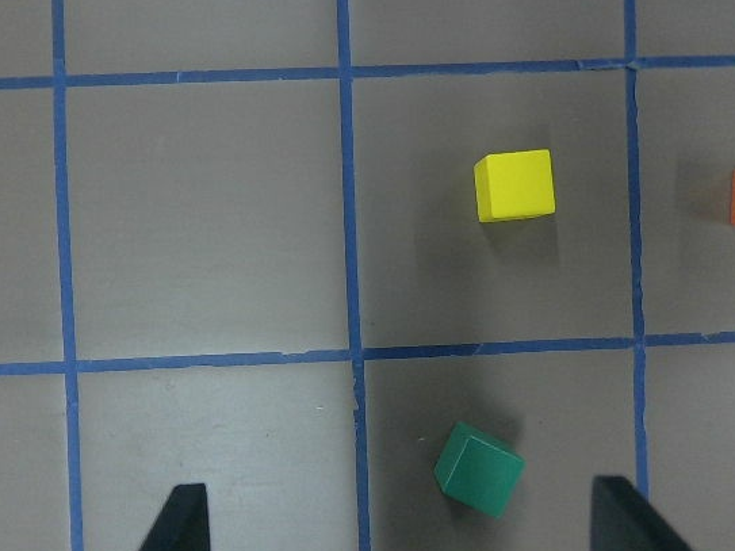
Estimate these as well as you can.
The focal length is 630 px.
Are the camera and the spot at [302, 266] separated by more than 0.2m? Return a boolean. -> True
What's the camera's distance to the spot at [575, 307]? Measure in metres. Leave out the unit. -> 0.541
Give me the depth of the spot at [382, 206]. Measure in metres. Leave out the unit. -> 0.530
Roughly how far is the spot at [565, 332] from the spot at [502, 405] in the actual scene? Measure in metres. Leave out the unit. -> 0.082
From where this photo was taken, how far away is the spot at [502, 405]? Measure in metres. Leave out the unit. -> 0.538
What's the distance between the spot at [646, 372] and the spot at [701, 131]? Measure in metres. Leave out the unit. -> 0.212
